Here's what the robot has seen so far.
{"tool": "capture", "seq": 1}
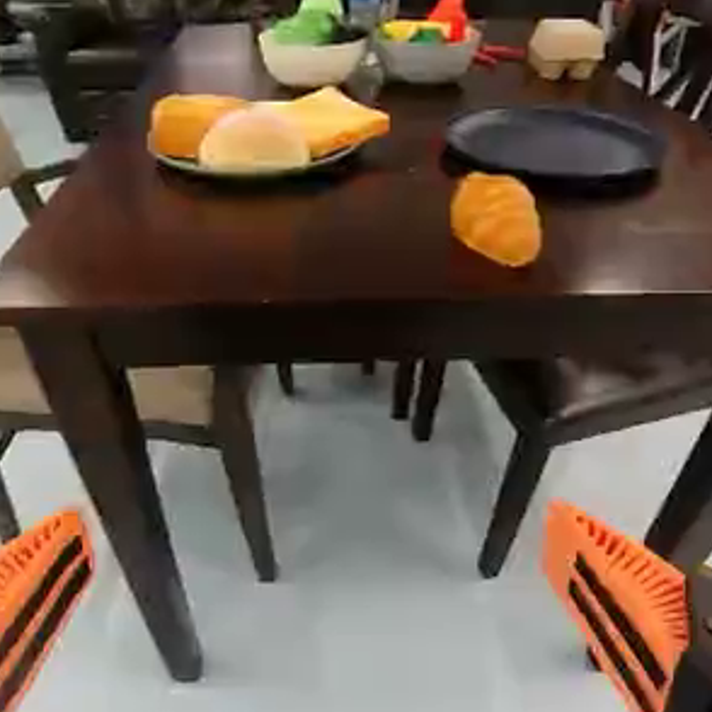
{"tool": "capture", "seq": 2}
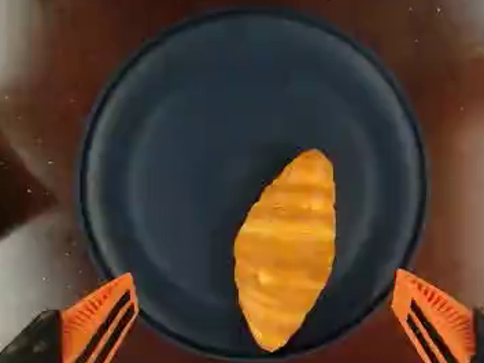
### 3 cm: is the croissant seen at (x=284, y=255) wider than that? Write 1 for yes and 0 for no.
1

